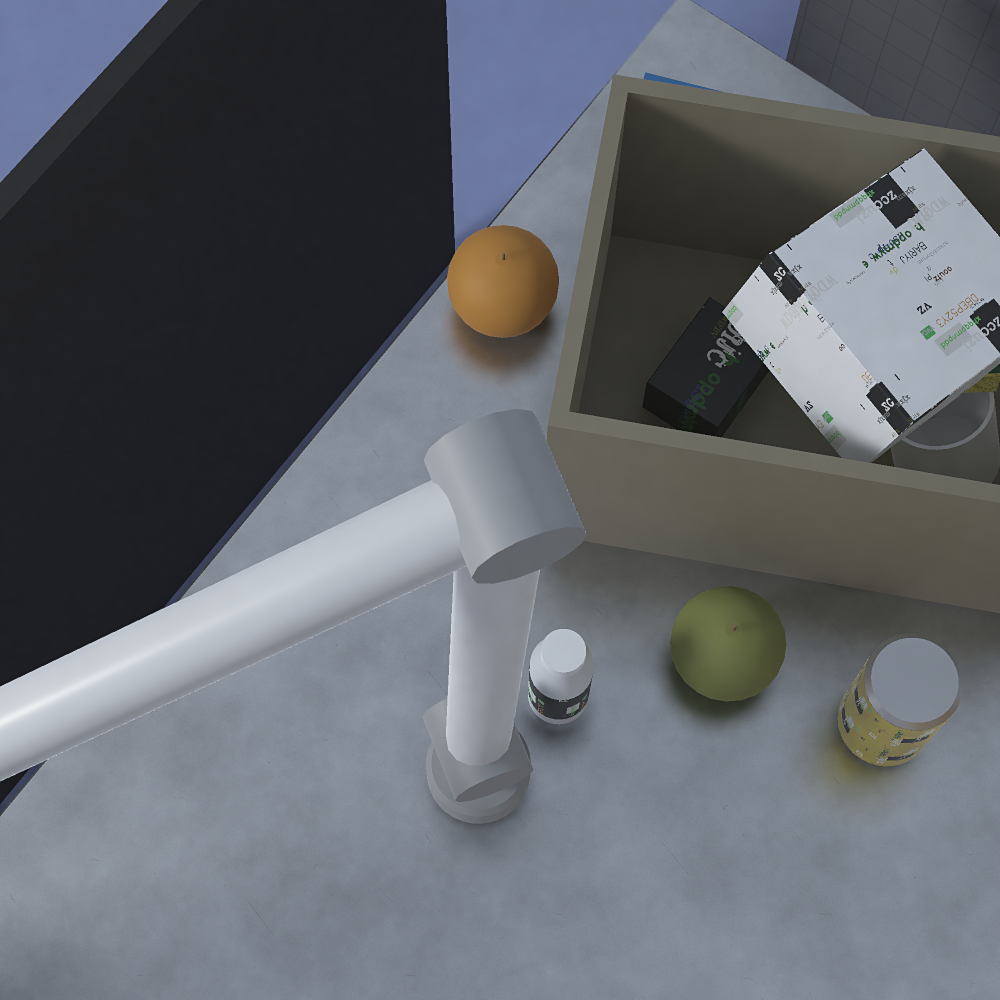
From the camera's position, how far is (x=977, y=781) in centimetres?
151.3

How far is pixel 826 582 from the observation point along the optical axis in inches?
61.39

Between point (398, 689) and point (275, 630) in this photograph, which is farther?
point (398, 689)

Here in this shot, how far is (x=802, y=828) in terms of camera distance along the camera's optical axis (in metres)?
1.50

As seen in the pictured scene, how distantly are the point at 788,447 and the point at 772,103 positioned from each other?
0.28 m

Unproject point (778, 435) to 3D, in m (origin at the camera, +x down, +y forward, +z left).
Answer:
(-0.048, 1.595, -0.208)

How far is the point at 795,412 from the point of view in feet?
5.25

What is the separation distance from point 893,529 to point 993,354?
136 mm

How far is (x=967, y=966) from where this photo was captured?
1.47 meters

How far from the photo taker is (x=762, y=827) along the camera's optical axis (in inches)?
59.11

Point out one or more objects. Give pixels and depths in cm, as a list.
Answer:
- can (900, 699): 140.7 cm
- box (705, 376): 155.7 cm

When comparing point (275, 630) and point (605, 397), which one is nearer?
point (275, 630)

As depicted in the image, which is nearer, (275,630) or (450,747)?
(275,630)

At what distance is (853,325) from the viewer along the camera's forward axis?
136.0 centimetres

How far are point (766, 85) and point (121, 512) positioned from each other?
795 millimetres

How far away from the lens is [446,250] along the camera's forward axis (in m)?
2.51

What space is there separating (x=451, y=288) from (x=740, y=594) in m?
0.32

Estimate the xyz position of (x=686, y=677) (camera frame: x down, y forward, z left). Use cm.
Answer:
(12.4, 149.2, -13.1)
